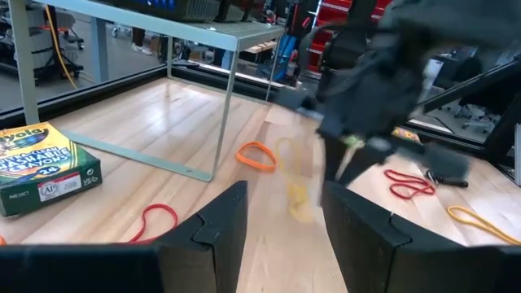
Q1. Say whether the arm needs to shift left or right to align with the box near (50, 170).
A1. left

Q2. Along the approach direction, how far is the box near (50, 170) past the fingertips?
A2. 10.0 cm

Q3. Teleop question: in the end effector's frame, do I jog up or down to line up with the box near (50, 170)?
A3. down

